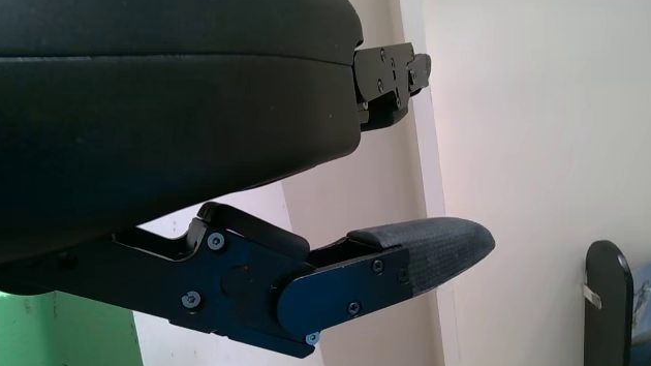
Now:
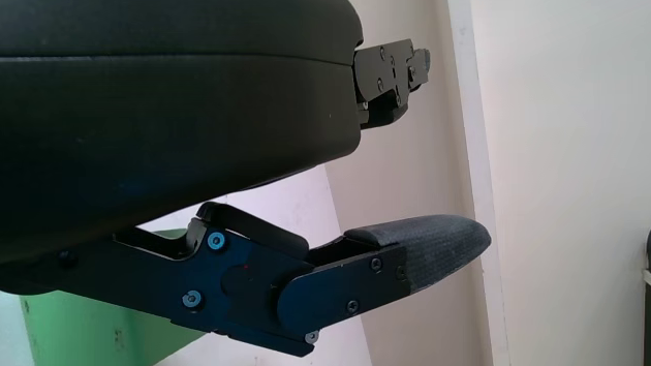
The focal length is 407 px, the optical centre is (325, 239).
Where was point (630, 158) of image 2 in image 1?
[570, 181]
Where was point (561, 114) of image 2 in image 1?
[508, 136]
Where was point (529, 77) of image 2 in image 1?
[479, 100]
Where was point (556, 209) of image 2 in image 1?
[504, 227]
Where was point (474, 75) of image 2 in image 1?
[427, 97]
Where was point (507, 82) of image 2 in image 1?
[458, 104]
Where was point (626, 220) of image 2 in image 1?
[567, 239]
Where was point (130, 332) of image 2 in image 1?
out of view
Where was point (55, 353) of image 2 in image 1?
out of view
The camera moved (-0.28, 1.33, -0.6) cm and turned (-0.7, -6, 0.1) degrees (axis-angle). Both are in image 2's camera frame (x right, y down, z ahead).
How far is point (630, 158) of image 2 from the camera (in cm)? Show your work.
Match in image 1: (570, 181)
Lens distortion: small
Without the rotation = (570, 181) rotated by (0.7, 6, -0.1) degrees = (633, 171)
Parallax in y = 171 - 158 = 13 px
Pixels from centre = 171 - 239 = -68 px
Depth = (focal length · move down - pixels from centre · move ahead) / parallax = (407 · 1.33 - (-68) · (-0.6)) / 13 = (541.31 - 40.8) / 13 = 500.51 / 13 = 38.5 cm
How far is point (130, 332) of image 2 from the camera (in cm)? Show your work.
Match in image 1: out of view, so can't triangulate
Estimated depth ≈ 13.9 cm
